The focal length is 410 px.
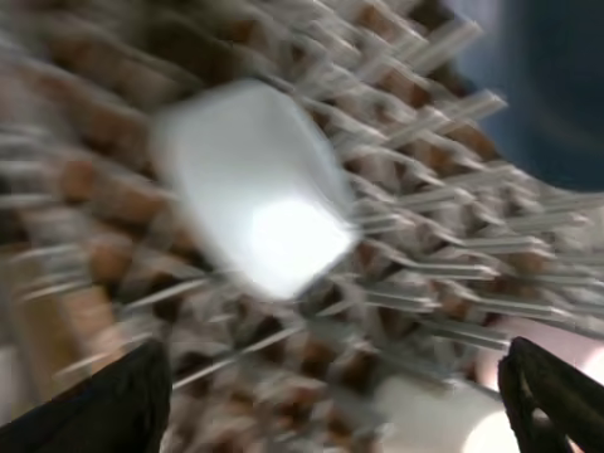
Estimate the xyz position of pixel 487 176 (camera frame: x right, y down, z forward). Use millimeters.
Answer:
(160, -43, 341)

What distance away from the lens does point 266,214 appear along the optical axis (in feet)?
0.586

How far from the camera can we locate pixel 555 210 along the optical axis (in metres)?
0.368

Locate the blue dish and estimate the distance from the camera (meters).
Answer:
[598, 76], 0.233 meters

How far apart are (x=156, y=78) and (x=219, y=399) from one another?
0.696 feet

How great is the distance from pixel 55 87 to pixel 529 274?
0.399 m

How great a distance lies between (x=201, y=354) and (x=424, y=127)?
0.240 meters

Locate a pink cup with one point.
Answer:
(598, 370)

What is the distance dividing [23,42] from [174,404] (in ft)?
0.763

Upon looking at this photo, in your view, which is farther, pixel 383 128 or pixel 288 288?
pixel 383 128

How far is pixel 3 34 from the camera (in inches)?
9.44

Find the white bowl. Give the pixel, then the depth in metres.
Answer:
(259, 189), 0.177 metres

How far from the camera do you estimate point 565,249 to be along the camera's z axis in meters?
0.377

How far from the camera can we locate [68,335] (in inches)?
9.56

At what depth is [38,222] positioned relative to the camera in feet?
0.790

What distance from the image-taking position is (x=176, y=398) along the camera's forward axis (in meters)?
0.261

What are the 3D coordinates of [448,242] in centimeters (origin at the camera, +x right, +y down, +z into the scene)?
(12.7, 1.4, 34.5)

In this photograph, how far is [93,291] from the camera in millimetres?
249

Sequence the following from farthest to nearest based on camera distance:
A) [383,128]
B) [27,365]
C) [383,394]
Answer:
[383,128] > [383,394] > [27,365]

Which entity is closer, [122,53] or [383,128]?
[122,53]
